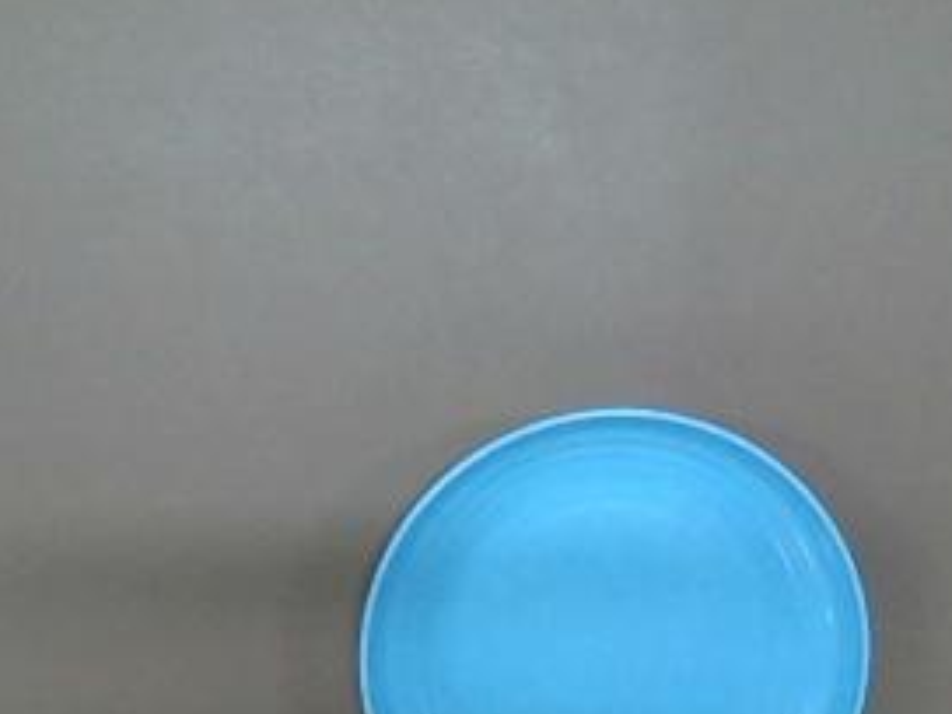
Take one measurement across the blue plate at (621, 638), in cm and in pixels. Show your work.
True size ≈ 19.6 cm
Opposite edges: (362, 654), (869, 654)
Size in pixels = 869 - 362 = 507 px
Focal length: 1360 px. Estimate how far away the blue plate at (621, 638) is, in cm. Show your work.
Depth = focal length * true size / size in pixels = 1360 * 19.6 / 507 = 52.6 cm
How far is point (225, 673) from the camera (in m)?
0.545
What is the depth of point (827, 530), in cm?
51.6
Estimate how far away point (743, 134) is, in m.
0.515
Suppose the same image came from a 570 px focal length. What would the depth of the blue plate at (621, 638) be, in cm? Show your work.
Depth = focal length * true size / size in pixels = 570 * 19.6 / 507 = 22.0 cm
